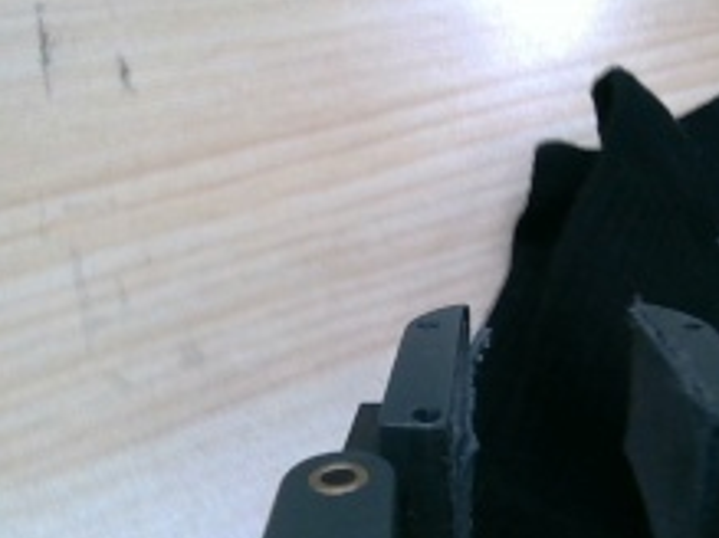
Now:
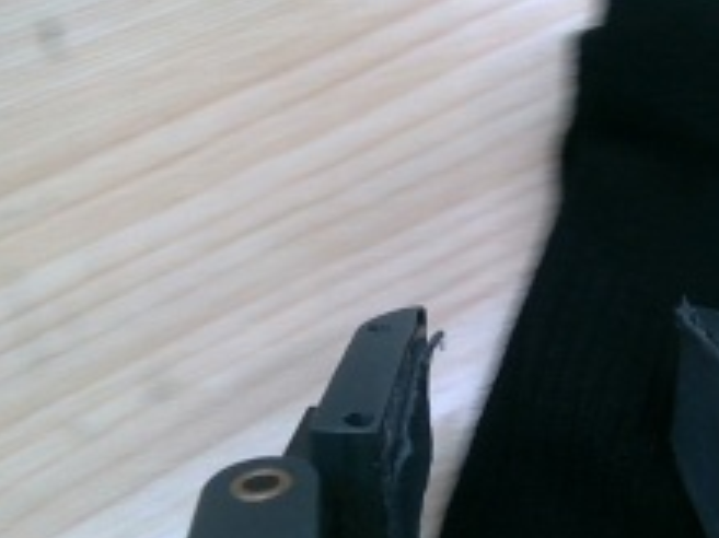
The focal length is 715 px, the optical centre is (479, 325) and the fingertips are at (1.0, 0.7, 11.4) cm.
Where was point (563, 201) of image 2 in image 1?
[513, 261]
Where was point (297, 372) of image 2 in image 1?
[304, 358]
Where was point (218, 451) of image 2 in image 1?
[236, 409]
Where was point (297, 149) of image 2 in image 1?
[320, 191]
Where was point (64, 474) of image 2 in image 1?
[108, 411]
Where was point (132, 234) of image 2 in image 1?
[181, 236]
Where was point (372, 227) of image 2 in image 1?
[376, 258]
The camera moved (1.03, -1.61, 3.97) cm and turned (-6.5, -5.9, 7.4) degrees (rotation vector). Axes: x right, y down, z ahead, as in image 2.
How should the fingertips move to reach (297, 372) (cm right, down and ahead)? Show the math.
In image 1: (304, 358)
Lens distortion: small
Without the rotation = (304, 358) rotated by (6.5, 5.9, -7.4) degrees = (381, 294)
Shift in x = 381 − 297 = 84 px
Pixels from centre = 381 − 479 = -98 px
Depth = (focal length × move right − pixels from centre × move ahead) ÷ shift = (715 × 1.03 − (-98) × 3.97) ÷ 84 = (736.45 − (-389.06)) ÷ 84 = 1125.51 ÷ 84 = 13.4 cm
Right of the camera = (x − centre x) × depth ÷ focal length = (297 − 479) × 13.4 ÷ 715 = -3.4 cm
Down from the camera = (y − centre y) × depth ÷ focal length = (372 − 325) × 13.4 ÷ 715 = 0.9 cm
Offset = (right, down, depth) − fingertips = (-3.4, 0.9, 13.4) − (1.0, 0.7, 11.4) = (-4.4, 0.2, 2.0) cm
Would the fingertips close on that exact spot? no
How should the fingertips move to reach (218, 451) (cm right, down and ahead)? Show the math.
In image 1: (236, 409)
Lens distortion: small
Without the rotation = (236, 409) rotated by (6.5, 5.9, -7.4) degrees = (324, 351)
Shift in x = 324 − 218 = 106 px
Pixels from centre = 324 − 479 = -155 px
Depth = (focal length × move right − pixels from centre × move ahead) ÷ shift = (715 × 1.03 − (-155) × 3.97) ÷ 106 = (736.45 − (-615.35)) ÷ 106 = 1351.8 ÷ 106 = 12.8 cm
Right of the camera = (x − centre x) × depth ÷ focal length = (218 − 479) × 12.8 ÷ 715 = -4.7 cm
Down from the camera = (y − centre y) × depth ÷ focal length = (451 − 325) × 12.8 ÷ 715 = 2.3 cm
Offset = (right, down, depth) − fingertips = (-4.7, 2.3, 12.8) − (1.0, 0.7, 11.4) = (-5.7, 1.6, 1.4) cm
Would the fingertips close on that exact spot? no
